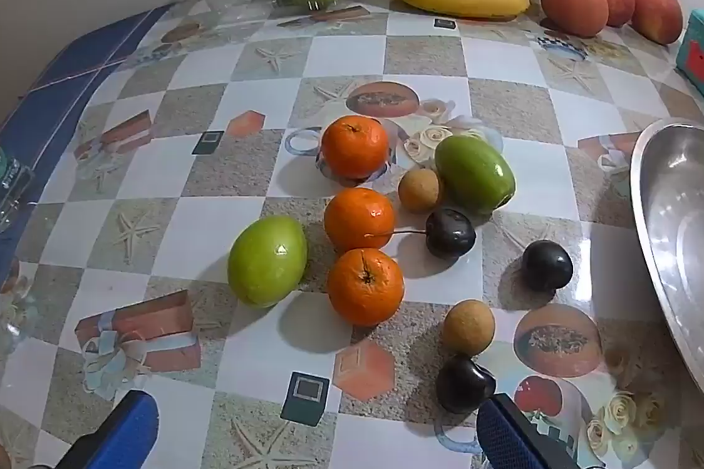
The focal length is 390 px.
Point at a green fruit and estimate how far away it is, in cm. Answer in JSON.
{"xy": [267, 259], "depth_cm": 17.9}
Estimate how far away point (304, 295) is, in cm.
20.4
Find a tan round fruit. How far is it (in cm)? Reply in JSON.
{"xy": [469, 324], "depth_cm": 16.0}
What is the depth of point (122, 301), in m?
0.227
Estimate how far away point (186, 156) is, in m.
0.269
